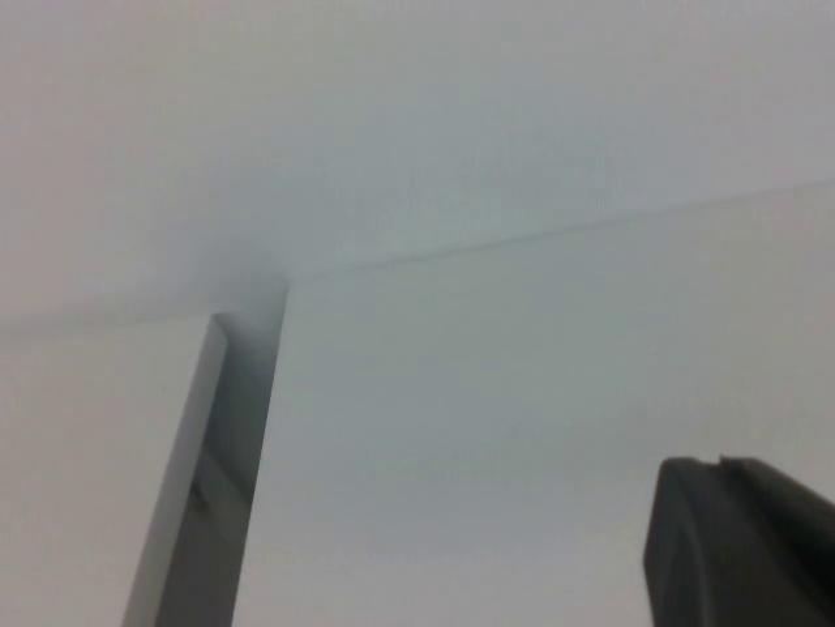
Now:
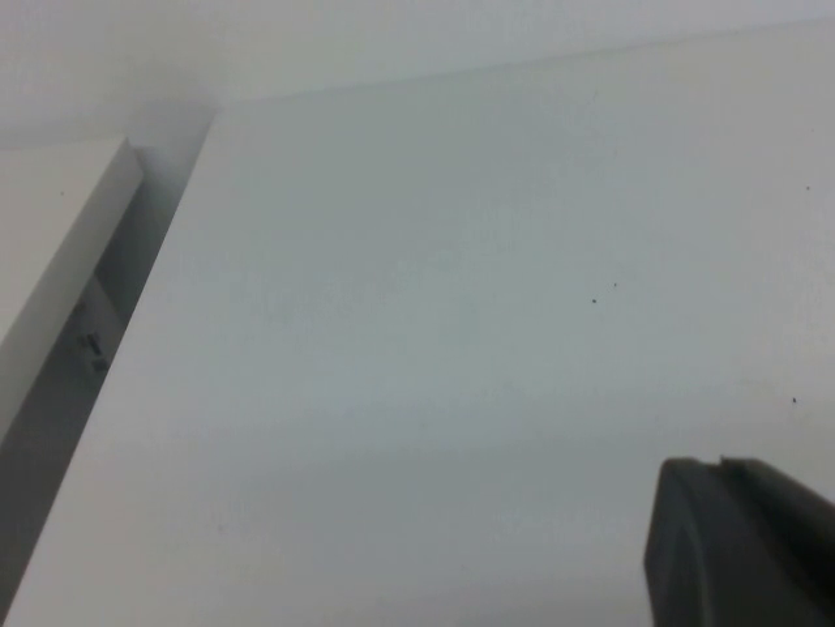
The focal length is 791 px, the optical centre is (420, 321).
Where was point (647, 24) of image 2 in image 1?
[681, 190]
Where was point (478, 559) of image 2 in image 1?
out of view
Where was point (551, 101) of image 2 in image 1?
[596, 282]
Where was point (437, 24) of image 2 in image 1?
[482, 205]
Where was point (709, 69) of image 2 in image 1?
[743, 246]
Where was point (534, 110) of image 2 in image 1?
[581, 294]
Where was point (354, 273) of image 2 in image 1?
[436, 500]
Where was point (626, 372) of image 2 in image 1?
out of view
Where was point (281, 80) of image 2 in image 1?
[341, 257]
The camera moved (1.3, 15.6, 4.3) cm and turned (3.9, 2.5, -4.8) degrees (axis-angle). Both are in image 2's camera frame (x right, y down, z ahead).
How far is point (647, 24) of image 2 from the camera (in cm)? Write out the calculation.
Same point in image 1: (681, 190)
Lens distortion: small
With the camera's turn undone = (681, 190) rotated by (-3.9, -2.5, 4.8) degrees = (649, 266)
Shift in y = 266 − 24 = 242 px
Pixels from centre = 266 − 321 = -55 px
Depth = (focal length × move down − pixels from centre × move ahead) / shift = (791 × 15.6 − (-55) × 4.3) / 242 = (12339.6 − (-236.5)) / 242 = 12576.1 / 242 = 52.0 cm
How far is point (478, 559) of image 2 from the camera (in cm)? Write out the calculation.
Same point in image 1: out of view, so can't triangulate
Estimated depth ≈ 26.6 cm
